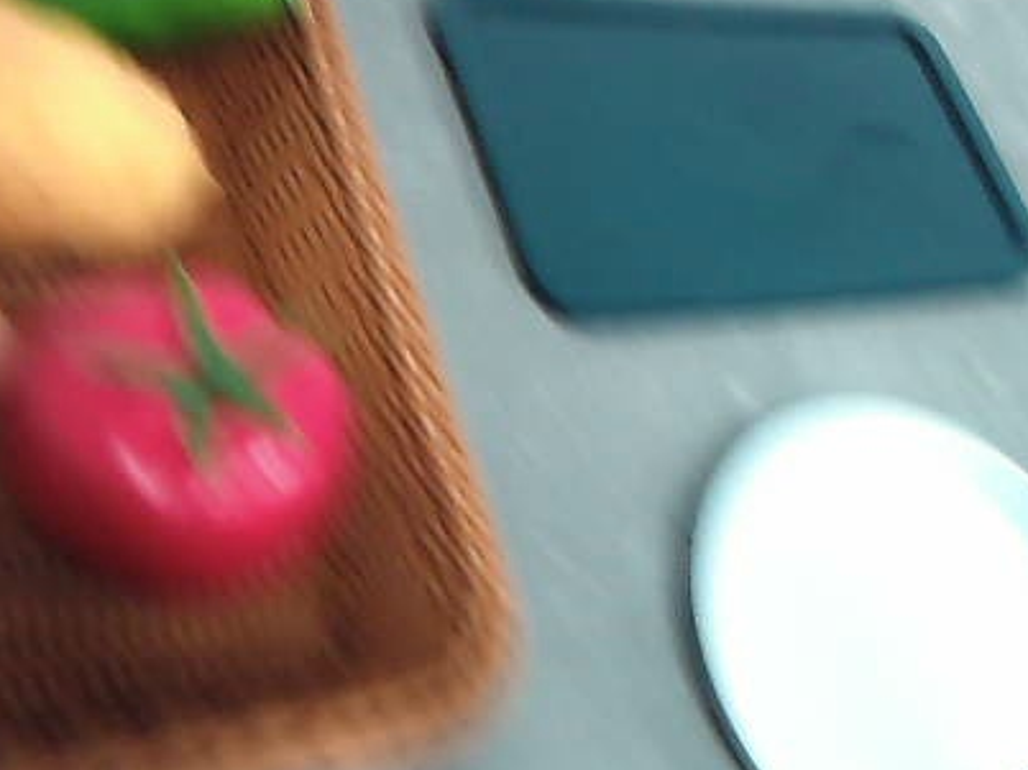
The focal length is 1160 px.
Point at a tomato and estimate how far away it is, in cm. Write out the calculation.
Position in the image: (177, 431)
Opposite edges: (179, 264), (179, 589)
Apparent size = 589 - 264 = 325 px
Actual size: about 8.0 cm
Depth = focal length * actual size / apparent size = 1160 * 8.0 / 325 = 28.6 cm
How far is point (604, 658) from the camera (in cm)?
37.7
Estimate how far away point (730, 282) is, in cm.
47.0
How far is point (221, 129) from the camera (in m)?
0.394
